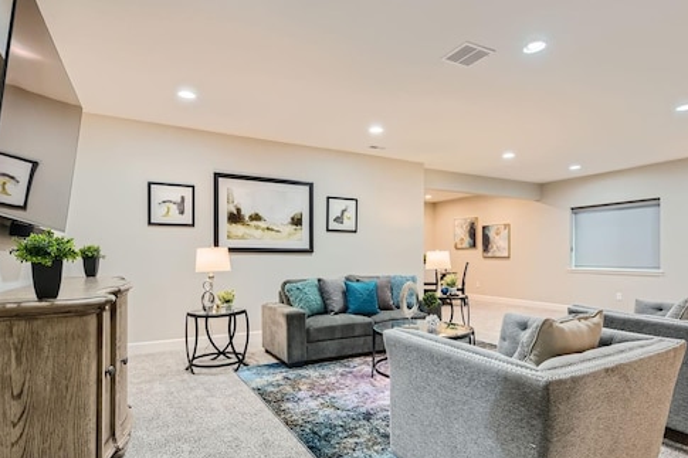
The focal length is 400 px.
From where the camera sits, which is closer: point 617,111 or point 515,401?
point 515,401

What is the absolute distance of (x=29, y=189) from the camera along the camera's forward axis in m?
1.97

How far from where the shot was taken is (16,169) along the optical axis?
181 cm

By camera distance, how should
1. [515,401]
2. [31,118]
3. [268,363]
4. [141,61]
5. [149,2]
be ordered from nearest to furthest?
1. [515,401]
2. [31,118]
3. [149,2]
4. [141,61]
5. [268,363]

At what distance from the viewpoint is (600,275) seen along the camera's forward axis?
7.03 meters

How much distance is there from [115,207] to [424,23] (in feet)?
11.7

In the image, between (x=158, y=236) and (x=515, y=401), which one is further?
(x=158, y=236)

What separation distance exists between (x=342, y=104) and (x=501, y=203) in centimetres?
612

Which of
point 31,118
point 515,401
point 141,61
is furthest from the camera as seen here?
point 141,61

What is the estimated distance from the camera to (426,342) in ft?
5.57

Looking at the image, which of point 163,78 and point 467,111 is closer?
point 163,78

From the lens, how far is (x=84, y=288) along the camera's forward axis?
6.80ft

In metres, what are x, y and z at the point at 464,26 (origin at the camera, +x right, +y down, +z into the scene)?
(0.76, -1.26, 2.58)

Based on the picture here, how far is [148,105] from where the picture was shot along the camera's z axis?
157 inches

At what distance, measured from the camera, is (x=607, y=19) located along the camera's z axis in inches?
97.1

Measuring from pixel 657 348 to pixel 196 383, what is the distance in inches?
128

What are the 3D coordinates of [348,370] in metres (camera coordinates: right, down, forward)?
(0.04, 1.37, 3.74)

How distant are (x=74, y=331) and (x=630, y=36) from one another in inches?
140

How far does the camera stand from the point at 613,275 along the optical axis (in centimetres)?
685

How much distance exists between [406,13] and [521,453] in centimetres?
236

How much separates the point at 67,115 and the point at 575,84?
12.3 ft

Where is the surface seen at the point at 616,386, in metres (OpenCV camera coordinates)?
(0.99, 0.57, 1.39)

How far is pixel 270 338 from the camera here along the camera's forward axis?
14.0 feet
